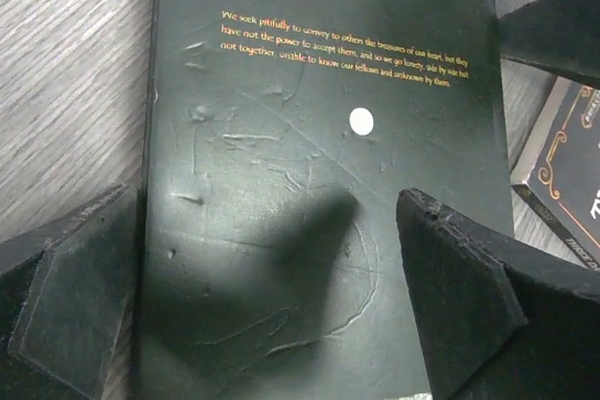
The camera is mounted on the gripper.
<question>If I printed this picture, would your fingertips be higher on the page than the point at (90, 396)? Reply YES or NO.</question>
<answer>YES</answer>
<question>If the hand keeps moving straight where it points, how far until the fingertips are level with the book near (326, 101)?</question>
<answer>~34 millimeters</answer>
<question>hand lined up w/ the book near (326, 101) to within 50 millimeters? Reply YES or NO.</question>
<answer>YES</answer>
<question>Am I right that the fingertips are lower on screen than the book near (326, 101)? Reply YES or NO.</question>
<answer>YES</answer>
